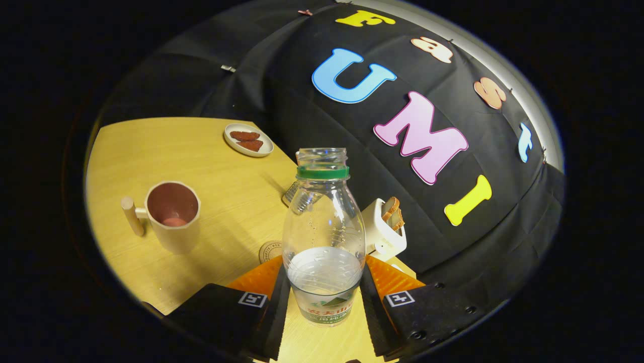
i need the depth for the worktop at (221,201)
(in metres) 0.329 metres
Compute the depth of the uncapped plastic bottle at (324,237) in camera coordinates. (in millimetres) 90 millimetres
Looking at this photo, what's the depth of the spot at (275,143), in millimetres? 708 millimetres
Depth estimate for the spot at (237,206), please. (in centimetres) 35.2 centimetres
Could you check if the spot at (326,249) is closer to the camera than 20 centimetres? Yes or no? Yes
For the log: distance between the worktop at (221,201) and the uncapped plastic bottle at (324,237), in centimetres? 34.2 centimetres
